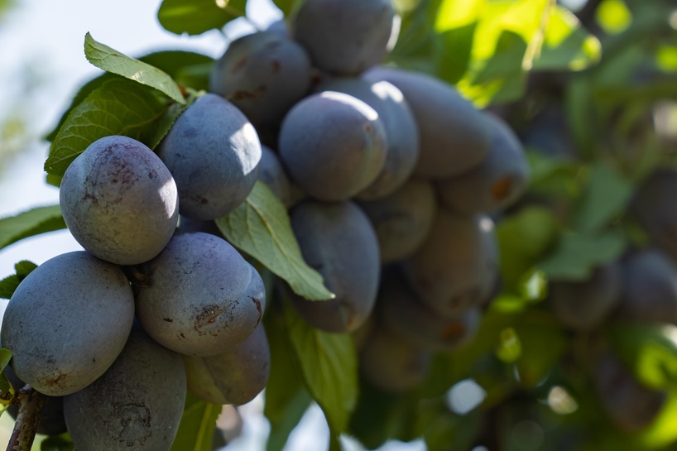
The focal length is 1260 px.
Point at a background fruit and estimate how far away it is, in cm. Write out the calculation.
Location: (338, 263)
Endpoints: (330, 203), (347, 332)
Size in the image = √((347 − 330)² + (332 − 203)²) = 130 px
Physical size ≈ 4.3 cm
Distance from the camera = focal length × physical size / size in the image = 1260 × 4.3 / 130 = 41.7 cm
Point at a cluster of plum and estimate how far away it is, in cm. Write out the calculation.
Location: (343, 215)
Endpoints: (30, 385), (467, 101)
Size in the image = √((467 − 30)² + (385 − 101)²) = 521 px
Physical size ≈ 16.6 cm
Distance from the camera = focal length × physical size / size in the image = 1260 × 16.6 / 521 = 40.1 cm
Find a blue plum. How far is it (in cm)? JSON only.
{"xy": [129, 411], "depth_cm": 33.9}
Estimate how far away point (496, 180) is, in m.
0.479
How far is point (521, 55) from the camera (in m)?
0.479
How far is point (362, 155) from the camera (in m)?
0.402
